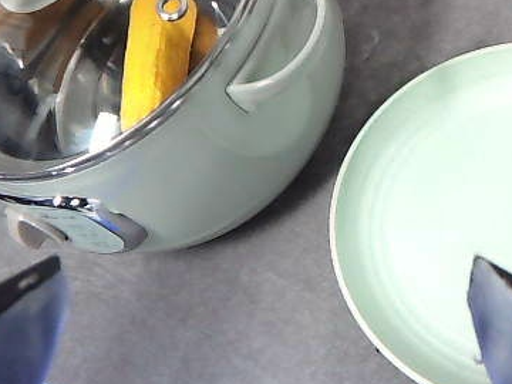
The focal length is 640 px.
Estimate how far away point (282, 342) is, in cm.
37.9
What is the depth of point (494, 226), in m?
0.350
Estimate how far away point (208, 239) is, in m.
0.398
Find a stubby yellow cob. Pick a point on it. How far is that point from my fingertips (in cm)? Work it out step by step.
Where the fingertips would meet: at (268, 272), depth ≈ 13.4 cm
Stubby yellow cob: at (158, 51), depth ≈ 40.4 cm
Ahead = object depth − fingertip depth = 40.4 − 13.4 = 27.0 cm
Right of the fingertips ≈ -6.9 cm
Down from the fingertips ≈ -8.7 cm
Distance = √(ahead² + right² + down²) = √(27.0² + (-6.9)² + (-8.7)²) = 29.2 cm
